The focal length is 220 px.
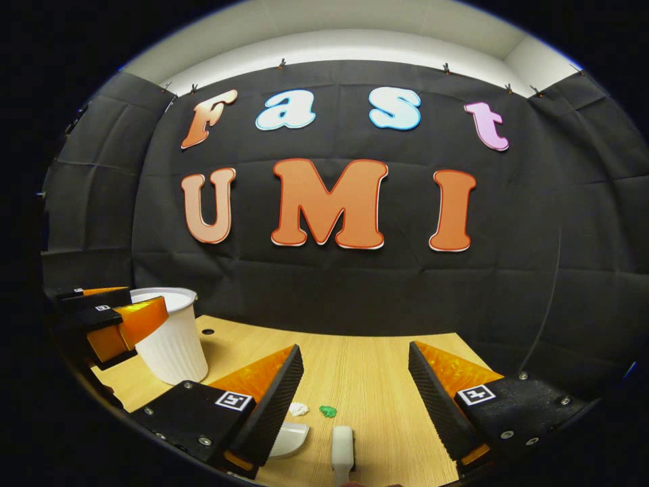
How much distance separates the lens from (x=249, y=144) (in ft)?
2.28

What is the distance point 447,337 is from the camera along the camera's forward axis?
629mm

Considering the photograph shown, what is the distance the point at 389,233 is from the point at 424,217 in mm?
133

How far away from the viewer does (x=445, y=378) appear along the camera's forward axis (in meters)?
0.08

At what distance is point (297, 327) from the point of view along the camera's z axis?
74.0 centimetres

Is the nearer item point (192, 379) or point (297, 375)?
point (297, 375)

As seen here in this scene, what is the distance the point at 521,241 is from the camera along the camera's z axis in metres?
0.57

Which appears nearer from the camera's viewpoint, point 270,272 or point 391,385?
point 391,385

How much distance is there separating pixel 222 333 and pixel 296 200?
59.7 centimetres

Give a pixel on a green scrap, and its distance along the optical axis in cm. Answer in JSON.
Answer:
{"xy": [327, 410], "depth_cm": 32.0}

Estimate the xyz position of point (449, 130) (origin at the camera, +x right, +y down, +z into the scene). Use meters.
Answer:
(0.439, -0.478, 0.591)

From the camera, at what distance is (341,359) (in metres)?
0.56

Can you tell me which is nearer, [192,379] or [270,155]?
[192,379]

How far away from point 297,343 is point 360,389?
299mm

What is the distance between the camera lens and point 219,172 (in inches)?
28.03

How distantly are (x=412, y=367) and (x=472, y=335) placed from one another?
0.80 meters

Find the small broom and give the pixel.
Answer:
(343,454)

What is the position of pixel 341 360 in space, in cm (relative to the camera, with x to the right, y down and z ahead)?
(4.2, 39.0, 55.4)

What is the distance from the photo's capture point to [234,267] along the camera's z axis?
2.466ft
